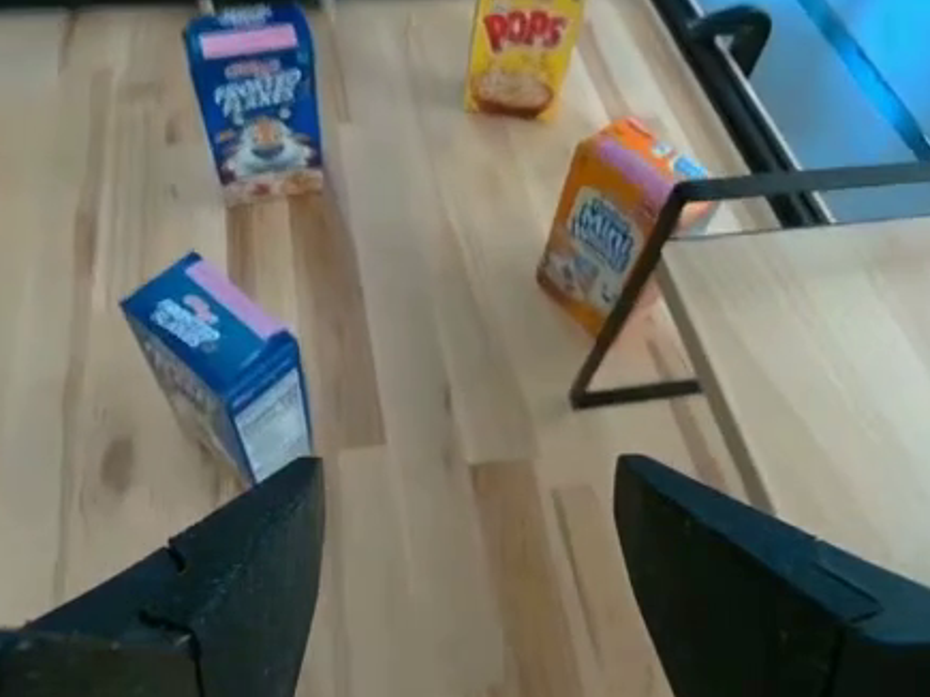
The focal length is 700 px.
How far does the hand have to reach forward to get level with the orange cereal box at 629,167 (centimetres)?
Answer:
Roughly 28.1 cm
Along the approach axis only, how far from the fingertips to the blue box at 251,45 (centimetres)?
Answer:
Roughly 34.5 cm
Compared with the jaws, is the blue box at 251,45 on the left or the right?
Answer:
Left
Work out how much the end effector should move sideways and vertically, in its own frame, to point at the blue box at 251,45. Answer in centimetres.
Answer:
Left 10.6 cm and up 8.8 cm
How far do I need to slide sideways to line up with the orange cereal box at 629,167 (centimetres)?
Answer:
Right 10.2 cm
